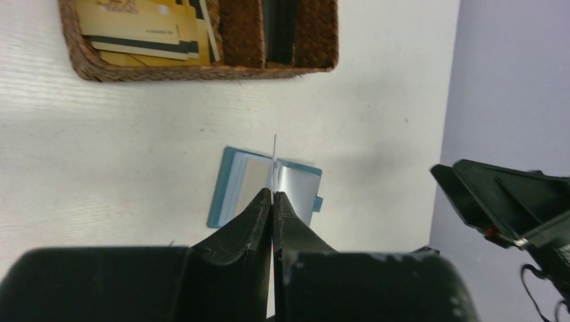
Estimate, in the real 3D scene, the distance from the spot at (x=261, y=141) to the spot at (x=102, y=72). About 8.1 inches
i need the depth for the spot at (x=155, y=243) About 12.8 inches
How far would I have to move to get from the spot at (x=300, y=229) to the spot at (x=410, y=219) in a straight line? About 26.2 inches
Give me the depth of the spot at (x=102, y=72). About 9.1 inches
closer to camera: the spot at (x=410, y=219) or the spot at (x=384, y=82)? The spot at (x=384, y=82)
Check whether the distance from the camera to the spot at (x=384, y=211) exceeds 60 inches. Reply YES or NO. NO
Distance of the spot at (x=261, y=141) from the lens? About 15.5 inches
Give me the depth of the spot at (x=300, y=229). About 3.6 inches
